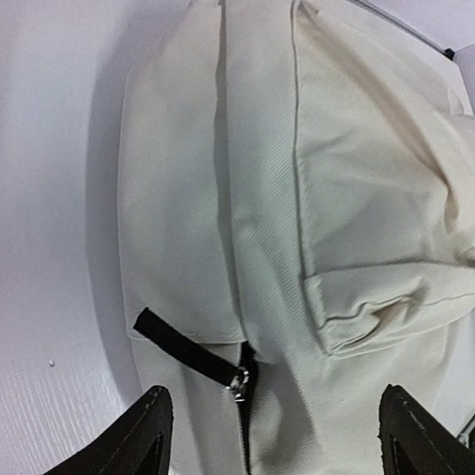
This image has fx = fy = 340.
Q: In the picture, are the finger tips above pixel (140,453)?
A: yes
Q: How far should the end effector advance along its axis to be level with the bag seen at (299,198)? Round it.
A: 7 cm
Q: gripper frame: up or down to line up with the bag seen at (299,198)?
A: up
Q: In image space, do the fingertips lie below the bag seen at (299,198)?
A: yes
